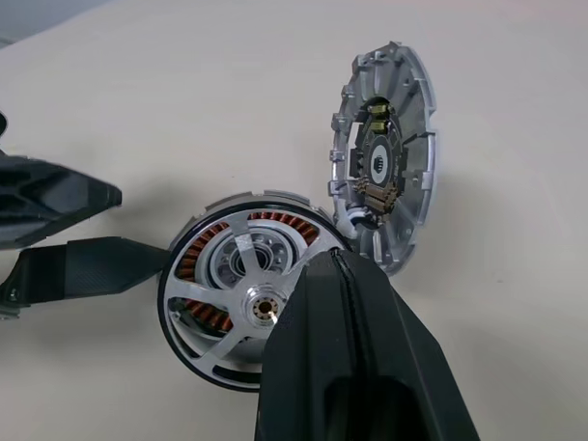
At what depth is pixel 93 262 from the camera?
165 millimetres

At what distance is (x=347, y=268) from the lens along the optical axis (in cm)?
8.1

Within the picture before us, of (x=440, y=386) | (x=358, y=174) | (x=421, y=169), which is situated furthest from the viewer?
(x=358, y=174)

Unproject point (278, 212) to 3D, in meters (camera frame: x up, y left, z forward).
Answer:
(0.003, 0.006, 0.148)

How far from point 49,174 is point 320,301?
6.00 inches

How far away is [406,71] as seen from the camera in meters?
0.124

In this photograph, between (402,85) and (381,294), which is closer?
(381,294)

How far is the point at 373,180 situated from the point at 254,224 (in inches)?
1.91

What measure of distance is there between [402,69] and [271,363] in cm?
10.6

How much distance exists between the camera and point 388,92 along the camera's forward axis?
0.135 metres

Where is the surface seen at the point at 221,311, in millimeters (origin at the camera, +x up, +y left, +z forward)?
(-32, 26, 133)

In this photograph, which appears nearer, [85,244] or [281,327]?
[281,327]

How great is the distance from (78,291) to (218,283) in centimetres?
7.2

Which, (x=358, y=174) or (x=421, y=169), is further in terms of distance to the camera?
(x=358, y=174)

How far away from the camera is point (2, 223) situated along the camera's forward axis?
156 millimetres

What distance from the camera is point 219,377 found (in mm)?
128

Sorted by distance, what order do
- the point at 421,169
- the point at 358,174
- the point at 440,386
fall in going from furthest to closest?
the point at 358,174 → the point at 421,169 → the point at 440,386

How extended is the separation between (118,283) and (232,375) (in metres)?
0.068

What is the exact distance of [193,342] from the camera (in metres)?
0.131

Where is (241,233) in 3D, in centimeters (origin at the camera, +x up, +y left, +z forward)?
(-0.5, 1.9, 14.1)

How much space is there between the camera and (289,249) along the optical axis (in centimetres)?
13.9

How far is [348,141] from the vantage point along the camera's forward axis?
0.163 metres

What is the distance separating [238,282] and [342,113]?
86mm
